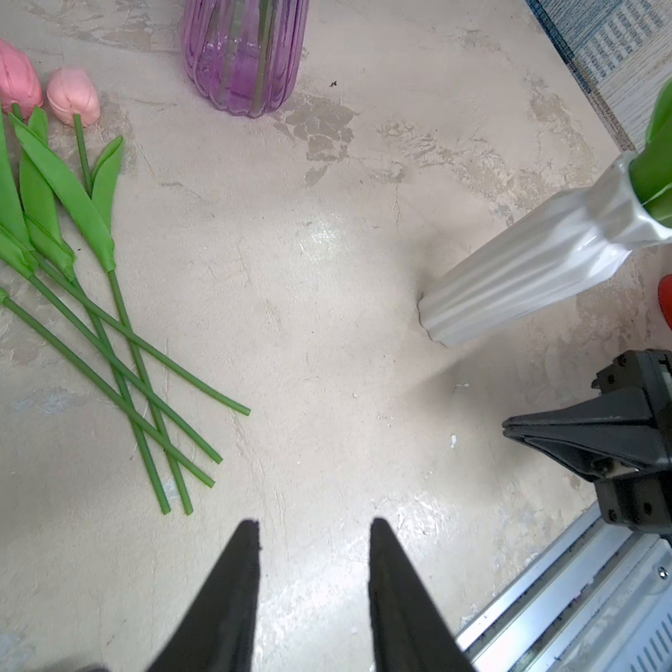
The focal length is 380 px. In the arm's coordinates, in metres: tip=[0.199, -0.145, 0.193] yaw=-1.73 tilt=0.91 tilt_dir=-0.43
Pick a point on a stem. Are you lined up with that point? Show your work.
Stem: at (16, 309)
Going straight down, the gripper lands at: (233, 510)
Error right in the picture ~ -0.149 m
Error up in the picture ~ 0.114 m
Picture right, in the arm's axes = (cos(yaw), sin(yaw)) = (cos(-1.73), sin(-1.73)) = (-0.159, -0.987)
Picture up, in the arm's axes = (-sin(yaw), cos(yaw)) = (0.987, -0.159)
Move = error right * picture right + error up * picture up = -0.149 * (-0.159, -0.987) + 0.114 * (0.987, -0.159) = (0.136, 0.129) m
Goal = tip + move = (0.199, -0.145) + (0.136, 0.129) = (0.335, -0.016) m
Length of the move = sqrt(0.136**2 + 0.129**2) = 0.187 m
Lined up (within 0.02 m)? 0.187 >= 0.02, so no
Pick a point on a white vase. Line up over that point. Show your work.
White vase: at (561, 250)
Going straight down, the gripper lands at: (233, 510)
Error right in the picture ~ 0.166 m
Error up in the picture ~ 0.134 m
Picture right, in the arm's axes = (cos(yaw), sin(yaw)) = (cos(-1.73), sin(-1.73)) = (-0.159, -0.987)
Picture up, in the arm's axes = (-sin(yaw), cos(yaw)) = (0.987, -0.159)
Move = error right * picture right + error up * picture up = 0.166 * (-0.159, -0.987) + 0.134 * (0.987, -0.159) = (0.106, -0.185) m
Goal = tip + move = (0.199, -0.145) + (0.106, -0.185) = (0.305, -0.330) m
Length of the move = sqrt(0.106**2 + (-0.185)**2) = 0.213 m
Lined up already (within 0.02 m)? 0.213 >= 0.02, so no
